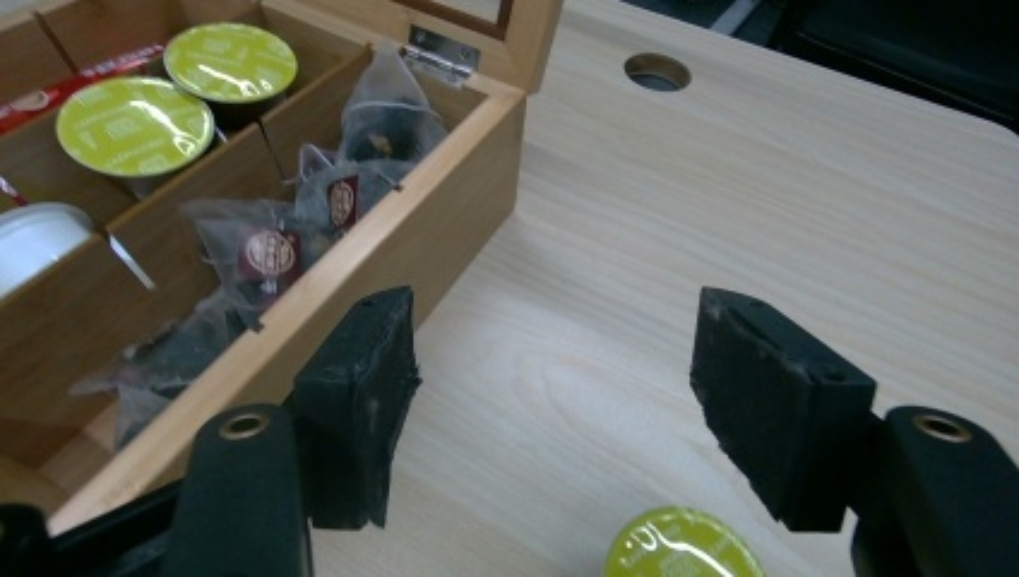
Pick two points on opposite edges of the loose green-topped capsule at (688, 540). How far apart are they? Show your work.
Actual size ≈ 4.1 cm
Endpoints: (614, 540), (741, 540)
Apparent size = 741 − 614 = 127 px
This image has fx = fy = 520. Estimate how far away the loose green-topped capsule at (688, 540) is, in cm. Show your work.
Depth = focal length × actual size / apparent size = 520 × 4.1 / 127 = 16.8 cm
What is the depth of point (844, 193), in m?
0.318
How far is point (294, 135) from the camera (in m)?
0.226
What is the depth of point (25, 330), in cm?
16.3
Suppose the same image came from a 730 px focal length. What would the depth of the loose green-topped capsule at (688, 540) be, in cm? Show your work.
Depth = focal length × actual size / apparent size = 730 × 4.1 / 127 = 23.6 cm
